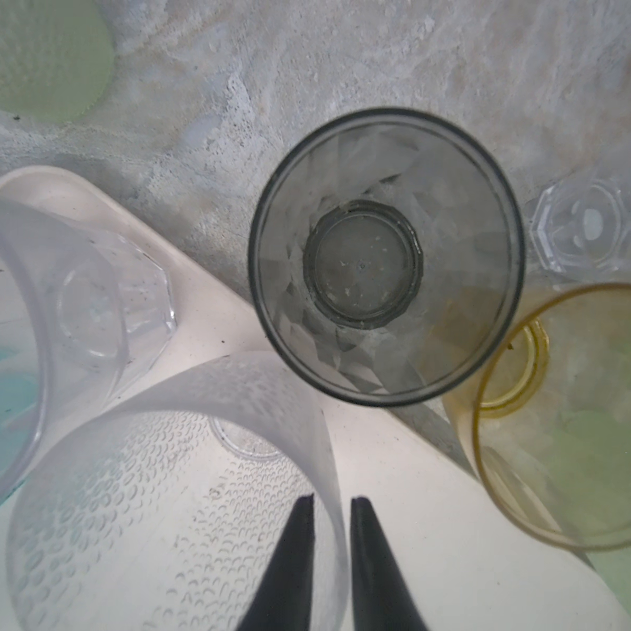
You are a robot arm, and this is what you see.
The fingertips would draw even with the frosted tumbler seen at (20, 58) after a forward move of 8.3 cm.
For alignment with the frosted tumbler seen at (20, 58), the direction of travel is left.
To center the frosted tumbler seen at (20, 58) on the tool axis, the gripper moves 10.3 cm to the left and 10.6 cm up.
